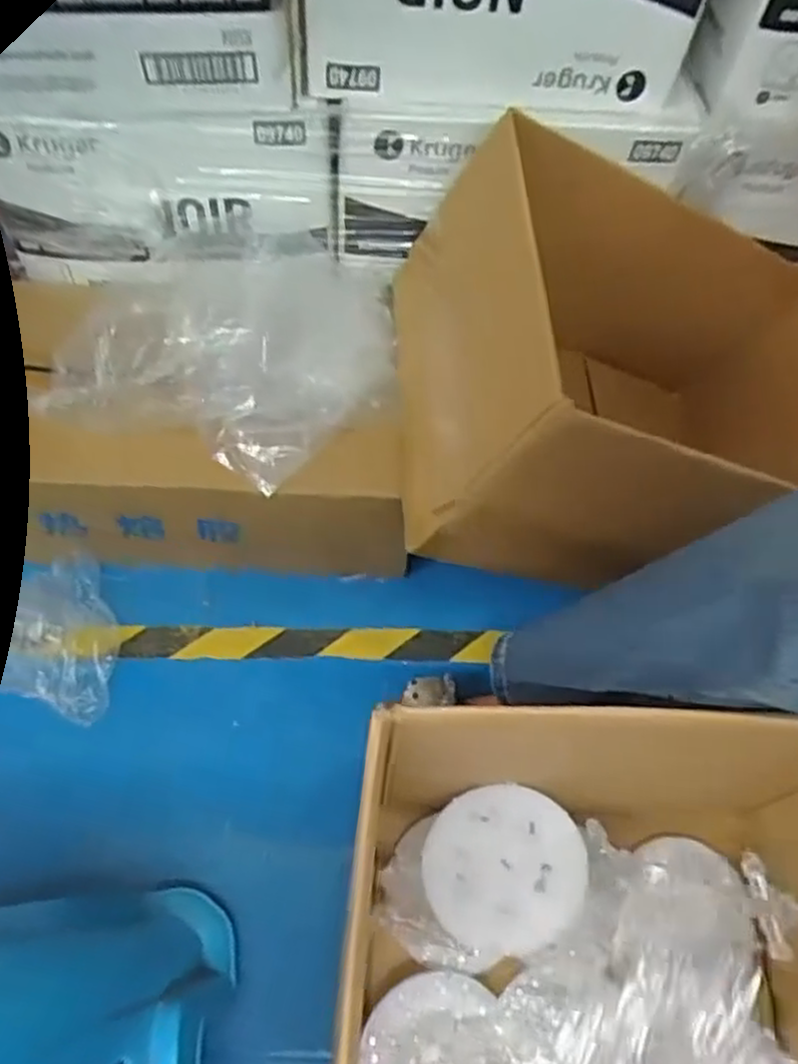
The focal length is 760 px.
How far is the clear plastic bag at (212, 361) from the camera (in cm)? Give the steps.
Endpoints: (52, 375), (393, 375)
Physical span ≈ 36.0 cm
Apparent span = 393 - 52 = 341 px
Distance = focal length · physical span / apparent span = 760 · 36.0 / 341 = 80.2 cm
